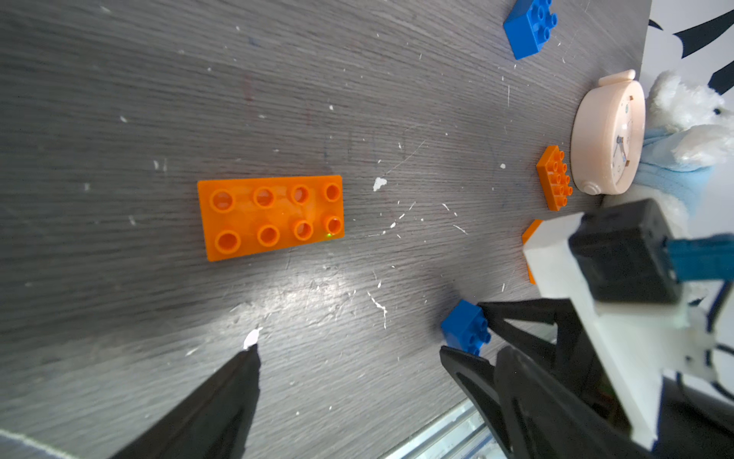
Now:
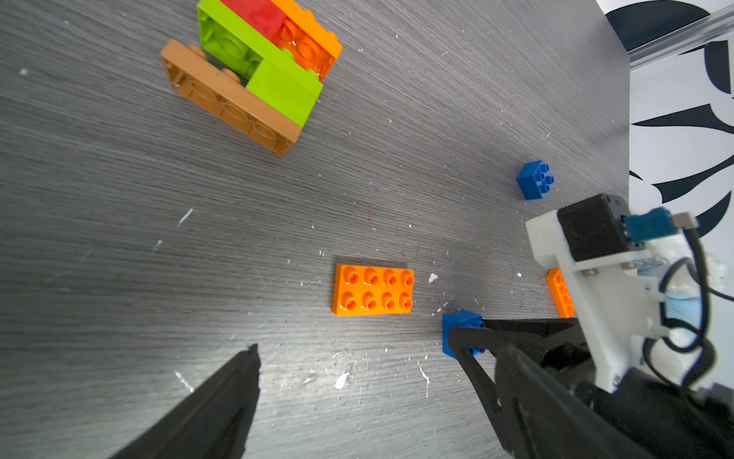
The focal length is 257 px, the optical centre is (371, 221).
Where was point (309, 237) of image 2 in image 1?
[125, 140]
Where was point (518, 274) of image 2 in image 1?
[502, 166]
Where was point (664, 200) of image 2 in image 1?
[685, 52]
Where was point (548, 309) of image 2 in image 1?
[536, 203]
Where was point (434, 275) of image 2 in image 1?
[381, 181]
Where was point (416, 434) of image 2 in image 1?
[375, 368]
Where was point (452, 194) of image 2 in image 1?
[400, 51]
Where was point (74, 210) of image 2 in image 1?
out of view
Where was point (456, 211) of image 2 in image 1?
[410, 80]
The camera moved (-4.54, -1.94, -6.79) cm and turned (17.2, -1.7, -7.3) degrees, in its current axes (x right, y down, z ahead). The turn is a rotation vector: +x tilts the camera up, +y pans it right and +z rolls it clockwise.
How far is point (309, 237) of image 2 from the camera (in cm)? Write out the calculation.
Match in image 1: (125, 140)
Lens distortion: small
Without the rotation = (125, 140) rotated by (-17.2, 1.7, 7.3) degrees = (160, 193)
Parallax in x = 160 - 309 = -149 px
Pixels from centre = 160 - 371 = -211 px
Depth = (focal length · move right - pixels from centre · move ahead) / parallax = (257 · (-4.54) - (-211) · (-6.79)) / (-149) = (-1166.78 - 1432.69) / (-149) = -2599.47 / (-149) = 17.4 cm
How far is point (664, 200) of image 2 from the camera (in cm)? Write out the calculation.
Match in image 1: (685, 52)
Lens distortion: small, but non-square pixels can throw off triangulation
Depth ≈ 54.1 cm
